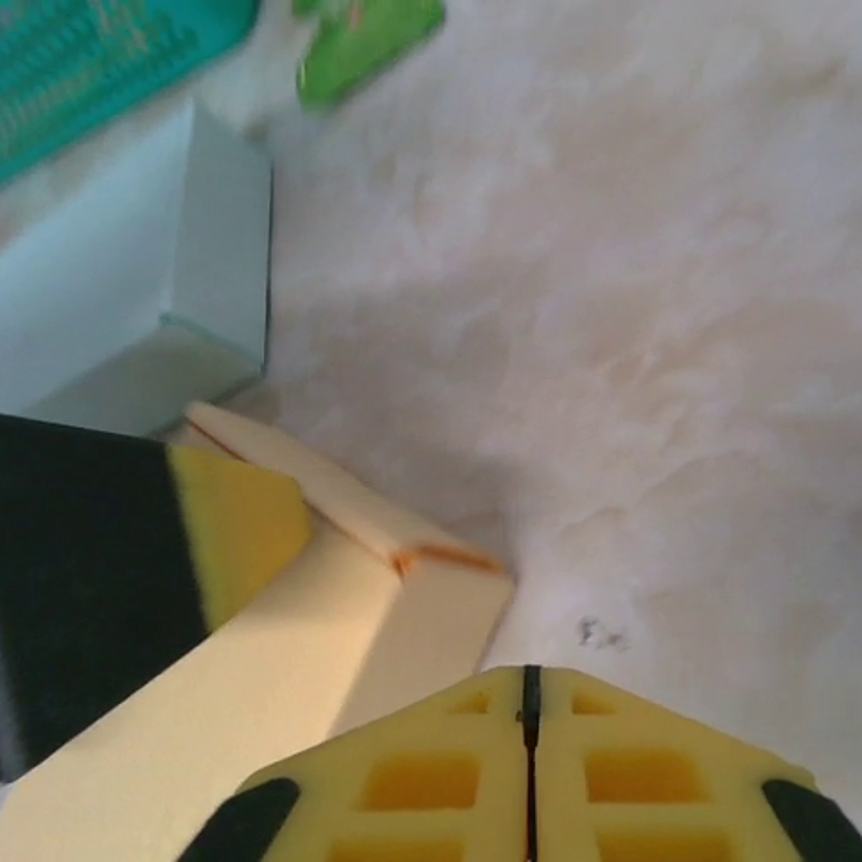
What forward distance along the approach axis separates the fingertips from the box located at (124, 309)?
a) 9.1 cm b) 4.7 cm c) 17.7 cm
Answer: c
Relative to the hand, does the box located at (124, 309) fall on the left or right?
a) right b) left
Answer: b
